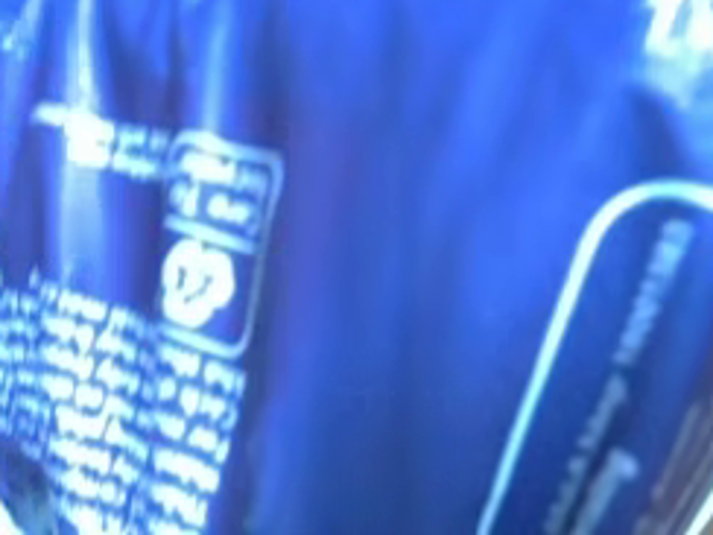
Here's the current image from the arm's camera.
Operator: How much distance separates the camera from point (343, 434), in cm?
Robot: Approx. 6.5 centimetres
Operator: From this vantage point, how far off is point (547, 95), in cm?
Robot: Approx. 6.3 centimetres
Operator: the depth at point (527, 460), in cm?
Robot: Approx. 6.2 centimetres
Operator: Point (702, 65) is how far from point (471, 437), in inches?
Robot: Approx. 1.1 inches
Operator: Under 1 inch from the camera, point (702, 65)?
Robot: No
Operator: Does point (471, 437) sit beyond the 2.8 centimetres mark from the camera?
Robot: Yes
